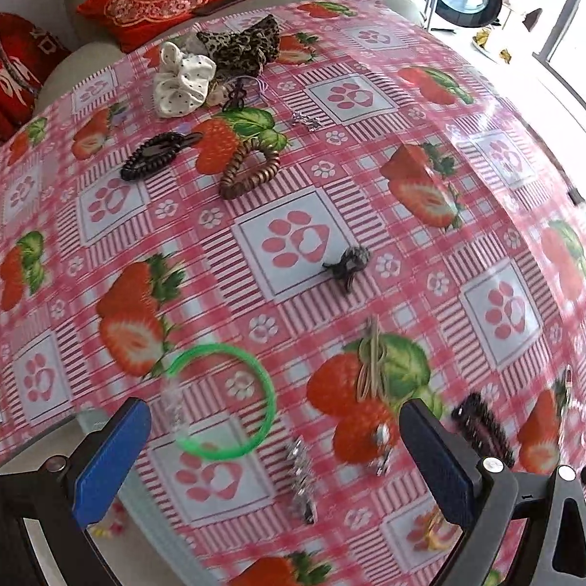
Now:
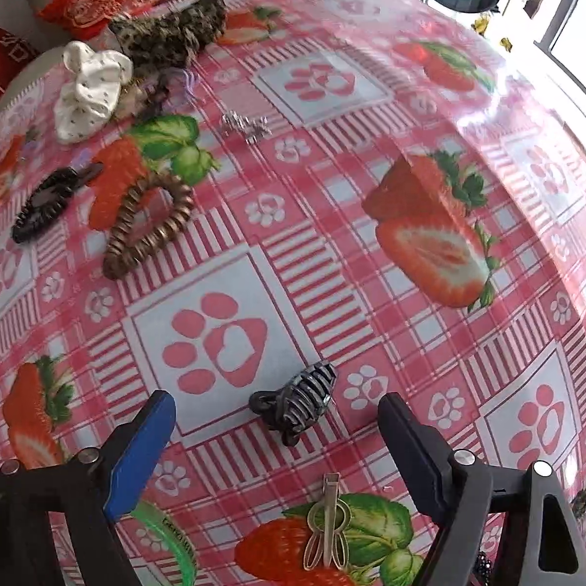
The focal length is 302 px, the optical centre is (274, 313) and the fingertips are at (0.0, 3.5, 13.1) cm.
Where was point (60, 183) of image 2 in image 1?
[168, 142]
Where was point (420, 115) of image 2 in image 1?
[415, 121]
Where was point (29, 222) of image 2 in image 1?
[137, 167]
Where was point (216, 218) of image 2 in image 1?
[293, 171]
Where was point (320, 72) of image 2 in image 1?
[350, 90]
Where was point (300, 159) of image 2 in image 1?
[341, 143]
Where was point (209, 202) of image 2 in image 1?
[288, 162]
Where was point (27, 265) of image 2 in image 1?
[136, 196]
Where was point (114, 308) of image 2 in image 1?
[224, 219]
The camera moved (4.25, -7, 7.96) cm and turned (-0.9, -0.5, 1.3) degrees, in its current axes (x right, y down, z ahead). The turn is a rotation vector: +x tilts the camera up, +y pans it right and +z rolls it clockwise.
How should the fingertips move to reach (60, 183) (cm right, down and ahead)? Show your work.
In image 1: (168, 142)
Lens distortion: too large to triangulate
Estimated depth ≈ 14.7 cm
Right of the camera ≈ -14.0 cm
Down from the camera ≈ -8.5 cm
Offset = (right, down, depth) − fingertips = (-14.0, -8.5, 14.7) − (0.0, 3.5, 13.1) = (-14.0, -12.0, 1.6) cm
Between the fingers? no
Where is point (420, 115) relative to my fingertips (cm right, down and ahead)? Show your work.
In image 1: (415, 121)
Lens distortion: too large to triangulate
Estimated depth ≈ 14.2 cm
Right of the camera ≈ 9.1 cm
Down from the camera ≈ -12.3 cm
Offset = (right, down, depth) − fingertips = (9.1, -12.3, 14.2) − (0.0, 3.5, 13.1) = (9.1, -15.8, 1.1) cm
Between the fingers? no
